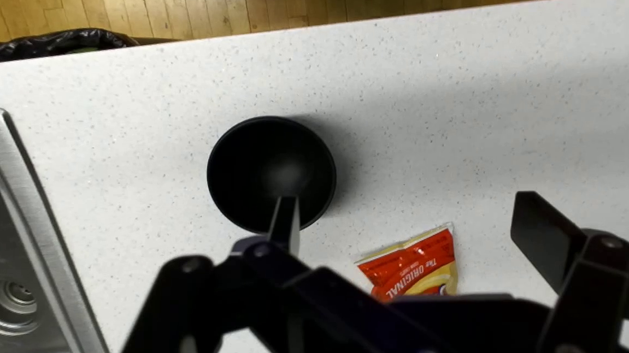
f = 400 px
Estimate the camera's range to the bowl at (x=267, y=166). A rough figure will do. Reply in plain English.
The estimated depth of the bowl at (x=267, y=166) from the camera is 43 cm.

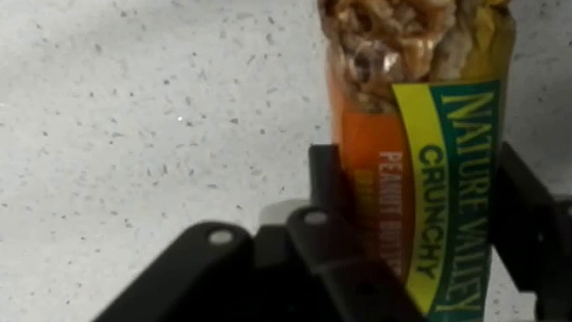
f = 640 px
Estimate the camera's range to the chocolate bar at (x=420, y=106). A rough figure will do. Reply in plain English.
The estimated depth of the chocolate bar at (x=420, y=106) from the camera is 14 cm.

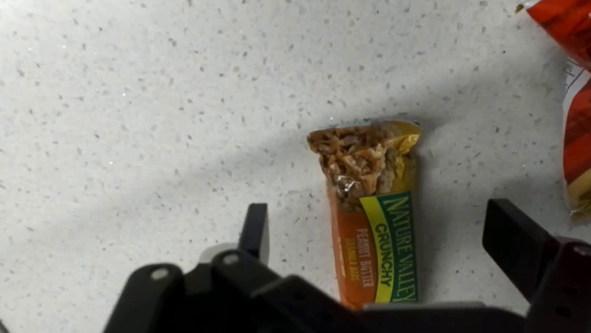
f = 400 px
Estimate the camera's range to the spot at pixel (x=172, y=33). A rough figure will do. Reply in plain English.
The estimated depth of the spot at pixel (x=172, y=33) from the camera is 19 cm.

